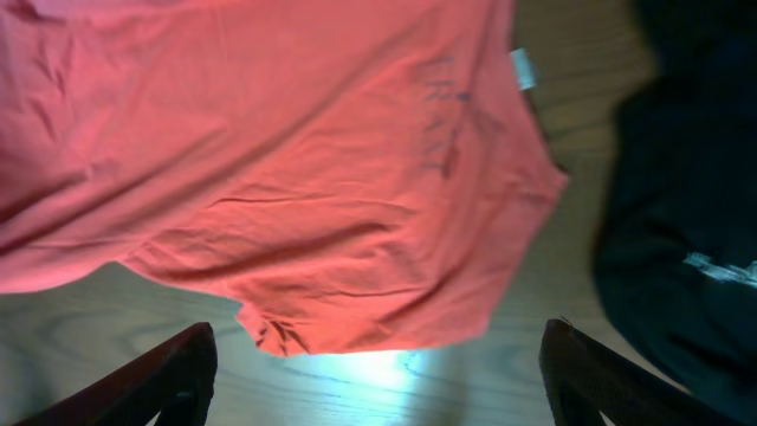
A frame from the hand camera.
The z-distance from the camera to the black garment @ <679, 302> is 0.313 m.
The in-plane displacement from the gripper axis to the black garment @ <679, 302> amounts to 0.250 m right and 0.127 m down.
